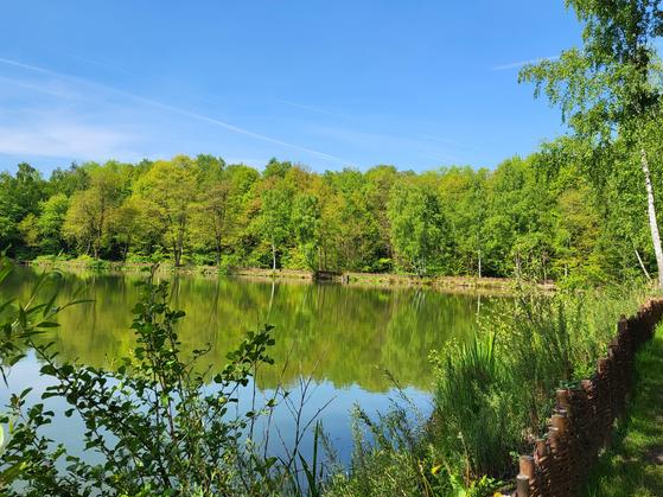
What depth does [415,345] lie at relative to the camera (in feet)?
47.4

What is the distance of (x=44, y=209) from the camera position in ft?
193

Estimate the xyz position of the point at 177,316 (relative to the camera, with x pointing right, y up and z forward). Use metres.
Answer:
(-0.85, -0.37, 2.89)

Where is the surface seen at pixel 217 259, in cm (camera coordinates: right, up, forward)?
(-1180, -109, 5428)

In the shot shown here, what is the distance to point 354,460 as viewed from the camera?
3318mm

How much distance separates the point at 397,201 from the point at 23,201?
42724mm

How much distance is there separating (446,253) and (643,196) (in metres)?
34.4

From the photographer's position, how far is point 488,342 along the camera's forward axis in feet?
22.9

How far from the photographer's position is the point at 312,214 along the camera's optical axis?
2038 inches

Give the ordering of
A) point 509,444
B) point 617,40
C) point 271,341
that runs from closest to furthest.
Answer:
point 271,341 → point 509,444 → point 617,40

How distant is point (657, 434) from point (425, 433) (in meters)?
2.34

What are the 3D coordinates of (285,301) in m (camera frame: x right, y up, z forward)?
(-2.23, -2.57, 25.24)

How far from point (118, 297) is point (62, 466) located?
772 inches

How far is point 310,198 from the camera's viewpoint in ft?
170

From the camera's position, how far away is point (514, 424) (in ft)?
14.3

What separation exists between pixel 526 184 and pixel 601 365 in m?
44.4

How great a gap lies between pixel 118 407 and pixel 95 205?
186ft

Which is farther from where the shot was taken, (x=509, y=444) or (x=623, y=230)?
(x=623, y=230)

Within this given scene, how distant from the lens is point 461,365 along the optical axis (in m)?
6.22

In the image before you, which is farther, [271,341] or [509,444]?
[509,444]

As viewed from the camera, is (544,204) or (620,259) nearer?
(620,259)

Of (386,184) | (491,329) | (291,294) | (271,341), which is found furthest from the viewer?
(386,184)

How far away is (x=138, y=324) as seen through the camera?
2.65m
